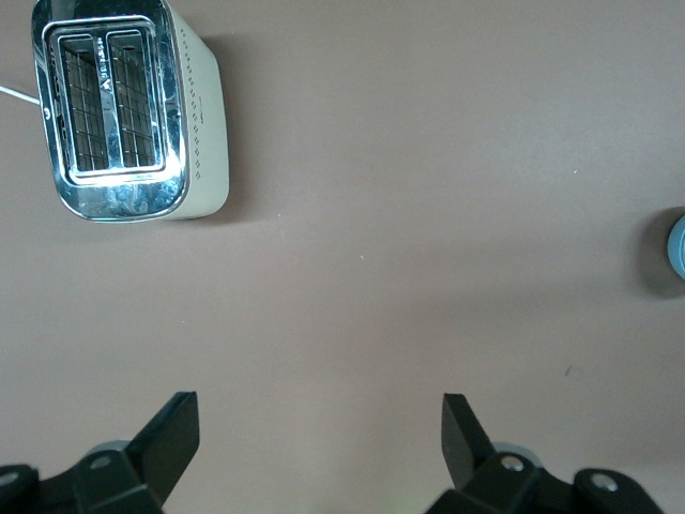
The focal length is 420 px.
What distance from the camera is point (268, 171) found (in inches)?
24.23

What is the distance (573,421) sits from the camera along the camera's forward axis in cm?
65.7

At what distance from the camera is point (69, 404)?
66.6 centimetres

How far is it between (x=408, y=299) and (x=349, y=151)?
239 mm

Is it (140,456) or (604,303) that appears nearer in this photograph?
(140,456)

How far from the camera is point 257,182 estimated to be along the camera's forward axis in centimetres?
61.8

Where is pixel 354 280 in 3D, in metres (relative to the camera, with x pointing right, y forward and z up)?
(0.014, 0.634, -0.028)

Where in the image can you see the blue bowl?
(676, 246)

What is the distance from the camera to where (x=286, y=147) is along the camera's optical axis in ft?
2.004

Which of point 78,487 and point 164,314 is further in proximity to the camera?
point 164,314

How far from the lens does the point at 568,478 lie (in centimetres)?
66.8

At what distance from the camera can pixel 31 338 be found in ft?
2.142

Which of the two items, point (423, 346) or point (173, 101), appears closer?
point (173, 101)

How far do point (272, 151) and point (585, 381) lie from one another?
60.2cm

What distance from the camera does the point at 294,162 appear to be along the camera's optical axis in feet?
2.011

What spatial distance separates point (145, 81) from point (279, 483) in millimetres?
618

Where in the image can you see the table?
[321, 412]

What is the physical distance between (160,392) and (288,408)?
0.208 m

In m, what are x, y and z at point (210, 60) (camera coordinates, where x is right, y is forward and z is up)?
(-0.179, 0.545, 0.266)
